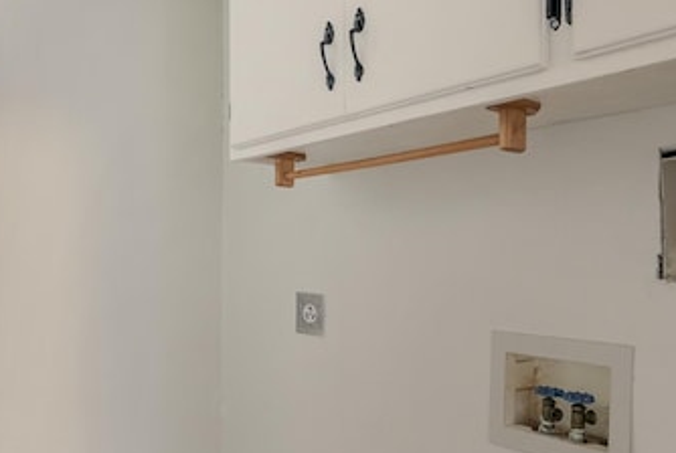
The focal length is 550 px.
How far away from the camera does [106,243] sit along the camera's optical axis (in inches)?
64.3

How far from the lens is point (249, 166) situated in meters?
1.83

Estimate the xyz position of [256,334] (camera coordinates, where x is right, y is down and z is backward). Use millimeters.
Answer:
(-278, 360, -1784)

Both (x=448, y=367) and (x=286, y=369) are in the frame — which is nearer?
(x=448, y=367)

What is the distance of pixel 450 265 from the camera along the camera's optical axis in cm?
130

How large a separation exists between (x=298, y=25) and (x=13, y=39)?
851mm

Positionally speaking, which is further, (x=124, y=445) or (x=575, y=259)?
(x=124, y=445)

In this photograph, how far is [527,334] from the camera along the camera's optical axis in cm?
116

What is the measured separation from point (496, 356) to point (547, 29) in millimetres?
655

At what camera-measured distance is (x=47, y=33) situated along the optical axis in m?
1.54

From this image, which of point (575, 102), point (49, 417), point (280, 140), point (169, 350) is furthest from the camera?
point (169, 350)

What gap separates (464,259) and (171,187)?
1.01 m

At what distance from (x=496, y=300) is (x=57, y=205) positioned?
121cm

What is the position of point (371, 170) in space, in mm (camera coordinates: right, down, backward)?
(74, -138, -1467)

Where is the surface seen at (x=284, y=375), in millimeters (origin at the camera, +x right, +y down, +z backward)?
(-174, 463, -1675)

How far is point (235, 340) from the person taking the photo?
186 centimetres

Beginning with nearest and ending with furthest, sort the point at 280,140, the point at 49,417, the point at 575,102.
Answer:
the point at 575,102 → the point at 280,140 → the point at 49,417

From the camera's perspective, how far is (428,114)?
1.00m

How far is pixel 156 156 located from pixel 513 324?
120 cm

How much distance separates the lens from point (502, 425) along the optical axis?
1190mm

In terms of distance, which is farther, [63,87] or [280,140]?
[63,87]

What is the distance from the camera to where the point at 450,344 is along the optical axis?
1285mm

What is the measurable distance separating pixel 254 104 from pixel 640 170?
2.55 ft
